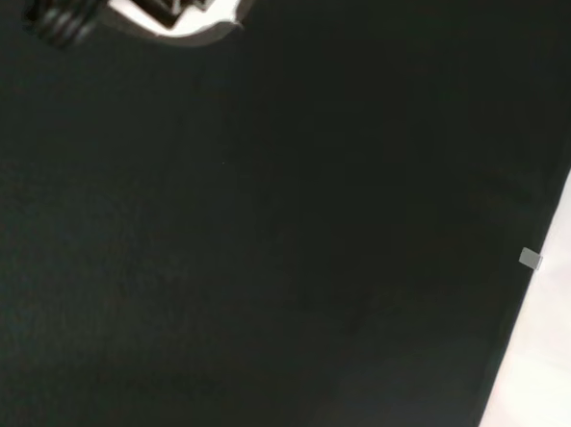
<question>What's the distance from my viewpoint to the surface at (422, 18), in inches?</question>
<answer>19.0 inches</answer>
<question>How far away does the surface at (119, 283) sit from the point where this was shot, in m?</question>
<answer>0.364 meters</answer>
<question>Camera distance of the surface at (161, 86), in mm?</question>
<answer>353 millimeters</answer>
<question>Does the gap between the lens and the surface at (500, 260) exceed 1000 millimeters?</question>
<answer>No</answer>
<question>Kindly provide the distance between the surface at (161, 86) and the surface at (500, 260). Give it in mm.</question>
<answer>441 millimeters</answer>
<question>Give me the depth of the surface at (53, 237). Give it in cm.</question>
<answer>33.2 centimeters</answer>
